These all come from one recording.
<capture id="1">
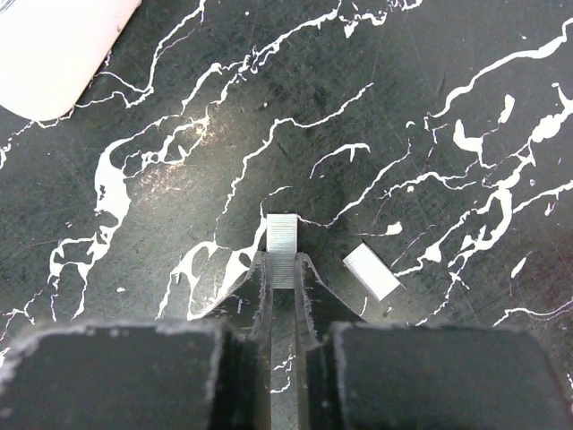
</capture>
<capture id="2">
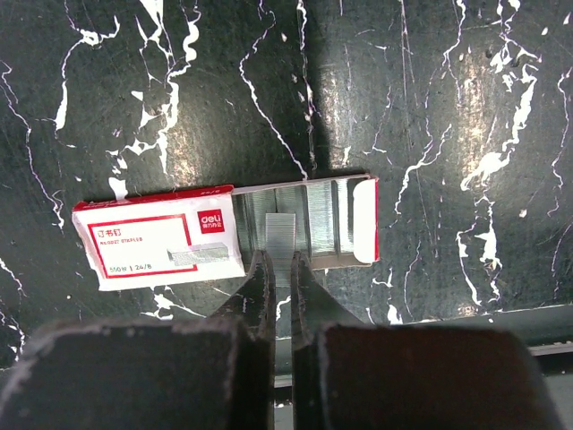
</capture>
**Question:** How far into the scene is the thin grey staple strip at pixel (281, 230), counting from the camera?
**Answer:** Around 5.9 in.

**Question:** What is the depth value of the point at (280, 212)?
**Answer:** Somewhere near 5.9 in.

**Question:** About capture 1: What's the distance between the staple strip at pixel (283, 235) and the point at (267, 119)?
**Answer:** I'd say 1.9 in.

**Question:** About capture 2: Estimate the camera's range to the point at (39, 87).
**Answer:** 5.4 in or so.

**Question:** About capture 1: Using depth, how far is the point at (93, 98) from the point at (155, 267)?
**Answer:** Just about 3.0 in.

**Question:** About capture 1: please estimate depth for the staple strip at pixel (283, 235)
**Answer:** Roughly 6.0 in.

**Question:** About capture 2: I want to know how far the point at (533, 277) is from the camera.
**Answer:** That's 6.7 in.

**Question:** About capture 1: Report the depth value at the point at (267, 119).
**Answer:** About 5.7 in from the camera.

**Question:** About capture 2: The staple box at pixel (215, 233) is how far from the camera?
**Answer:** Roughly 5.8 in.

